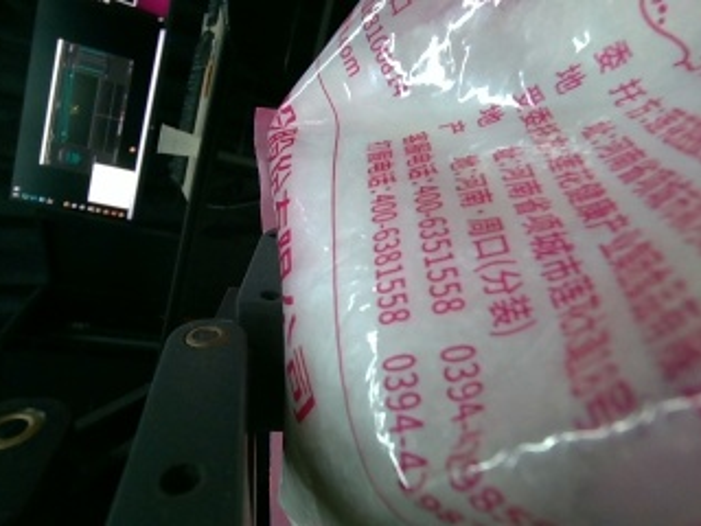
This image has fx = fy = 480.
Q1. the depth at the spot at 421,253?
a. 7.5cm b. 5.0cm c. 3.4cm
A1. a

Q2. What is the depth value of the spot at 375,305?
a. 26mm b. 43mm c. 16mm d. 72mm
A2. d

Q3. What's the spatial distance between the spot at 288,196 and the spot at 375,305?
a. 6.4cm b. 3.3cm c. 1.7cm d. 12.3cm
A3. b

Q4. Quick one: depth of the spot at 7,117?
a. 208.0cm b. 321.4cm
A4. a

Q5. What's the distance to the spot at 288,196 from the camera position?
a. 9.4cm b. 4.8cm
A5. a

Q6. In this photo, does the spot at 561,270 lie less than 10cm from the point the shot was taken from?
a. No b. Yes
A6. b

